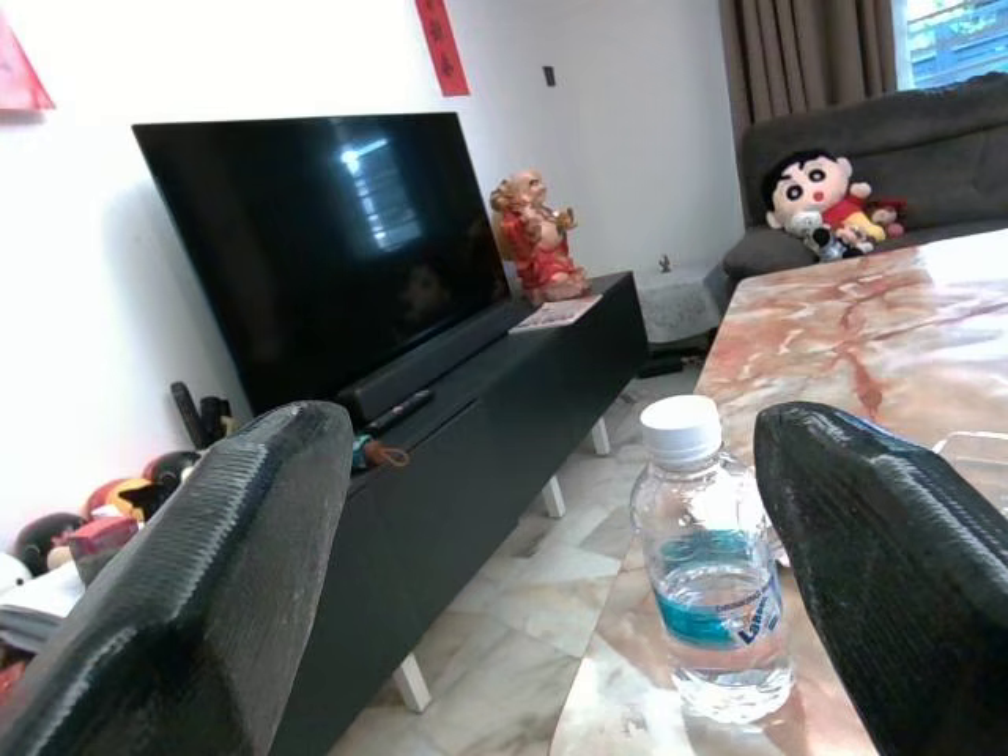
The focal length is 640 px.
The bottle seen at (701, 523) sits 24.2 centimetres from the camera.
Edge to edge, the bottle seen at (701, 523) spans 4.9 centimetres.
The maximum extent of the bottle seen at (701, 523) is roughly 13.5 centimetres.
